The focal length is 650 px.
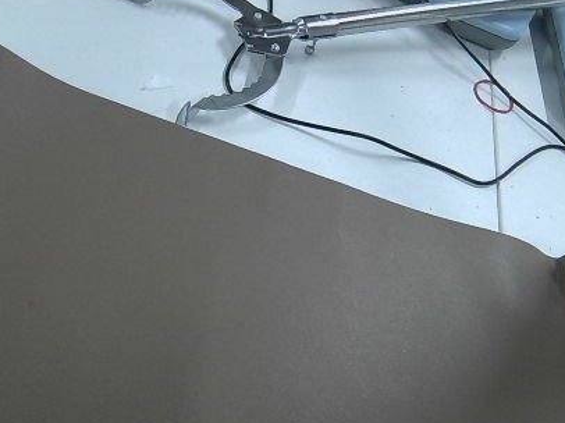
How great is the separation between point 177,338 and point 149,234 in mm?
50

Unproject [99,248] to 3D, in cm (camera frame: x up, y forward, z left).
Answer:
(-1.5, 26.6, 7.6)

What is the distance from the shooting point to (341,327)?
0.926 ft

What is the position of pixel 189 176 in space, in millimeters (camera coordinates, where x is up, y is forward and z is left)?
(17, 304, 43)

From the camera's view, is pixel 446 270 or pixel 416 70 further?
pixel 416 70

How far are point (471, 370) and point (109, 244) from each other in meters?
0.170

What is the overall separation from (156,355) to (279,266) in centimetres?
7.1

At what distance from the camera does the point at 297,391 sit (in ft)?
0.844

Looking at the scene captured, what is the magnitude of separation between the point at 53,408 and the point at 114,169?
0.113 meters

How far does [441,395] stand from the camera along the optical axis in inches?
10.99

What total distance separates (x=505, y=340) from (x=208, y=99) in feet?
0.881

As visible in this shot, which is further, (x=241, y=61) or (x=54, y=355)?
(x=241, y=61)

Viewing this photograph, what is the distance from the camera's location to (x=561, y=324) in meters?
0.325

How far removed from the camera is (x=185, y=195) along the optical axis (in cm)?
29.6

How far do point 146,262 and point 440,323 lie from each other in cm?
13.9

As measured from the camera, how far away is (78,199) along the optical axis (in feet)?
0.906

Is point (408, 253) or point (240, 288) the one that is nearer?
point (240, 288)

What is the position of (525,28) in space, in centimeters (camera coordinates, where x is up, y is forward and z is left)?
(18.0, 65.7, -23.9)

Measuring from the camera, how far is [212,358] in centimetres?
25.4

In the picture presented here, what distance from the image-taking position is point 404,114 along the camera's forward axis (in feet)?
1.844

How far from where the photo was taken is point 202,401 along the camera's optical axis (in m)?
0.242

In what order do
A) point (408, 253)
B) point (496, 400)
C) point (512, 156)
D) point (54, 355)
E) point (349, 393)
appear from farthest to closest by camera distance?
point (512, 156) → point (408, 253) → point (496, 400) → point (349, 393) → point (54, 355)

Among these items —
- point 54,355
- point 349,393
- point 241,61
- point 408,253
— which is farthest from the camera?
point 241,61
